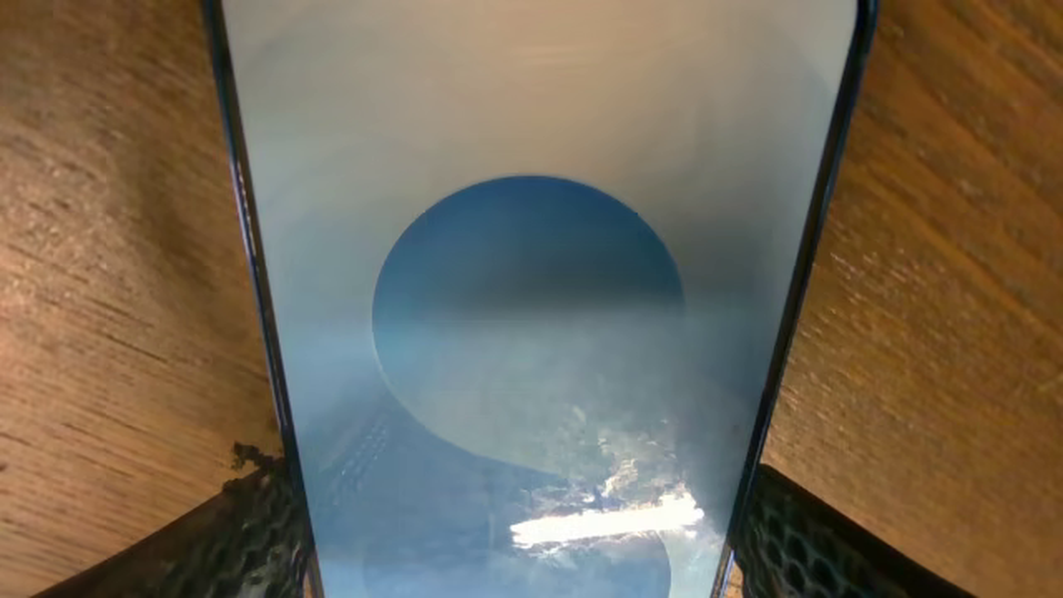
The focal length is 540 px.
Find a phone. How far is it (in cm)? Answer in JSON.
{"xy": [533, 171], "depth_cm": 7.0}
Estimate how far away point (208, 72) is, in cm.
7.2
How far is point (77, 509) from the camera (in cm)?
10.1
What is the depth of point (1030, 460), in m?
0.104
